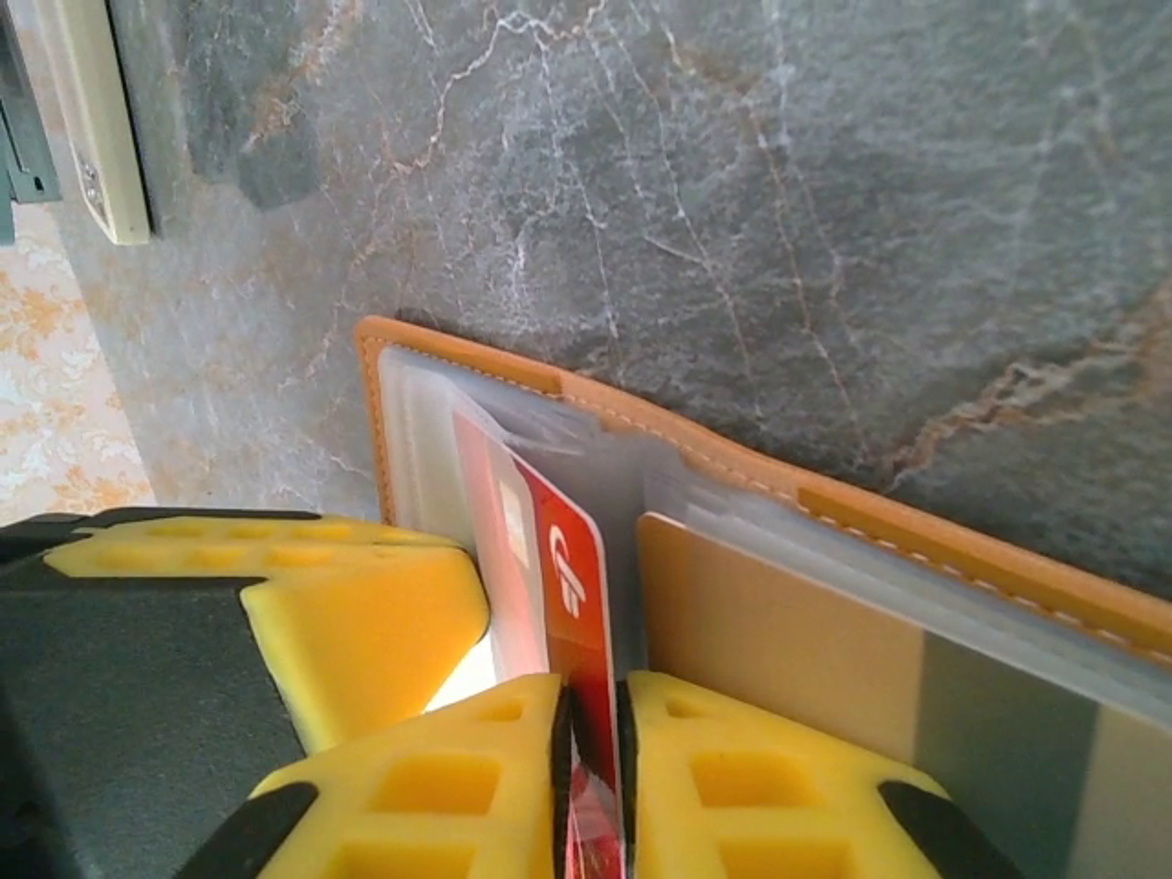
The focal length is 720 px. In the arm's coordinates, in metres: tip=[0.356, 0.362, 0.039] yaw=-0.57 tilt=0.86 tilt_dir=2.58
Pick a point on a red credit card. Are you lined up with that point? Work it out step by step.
Red credit card: at (572, 570)
Going straight down, the gripper lands at: (596, 702)
Offset right in the image: about -0.001 m
Offset up in the image: about 0.022 m
Image right, in the arm's axes = (cos(yaw), sin(yaw)) = (cos(-0.57), sin(-0.57)) = (0.842, -0.540)
Image up, in the arm's axes = (-sin(yaw), cos(yaw)) = (0.540, 0.842)
Move = offset right * image right + offset up * image up = -0.001 * (0.842, -0.540) + 0.022 * (0.540, 0.842) = (0.011, 0.019) m
New position = tip + move = (0.356, 0.362) + (0.011, 0.019) = (0.367, 0.381) m
Distance to move = sqrt(0.011^2 + 0.019^2) = 0.022 m
Lined up (within 0.02 m)? 0.022 >= 0.02, so no
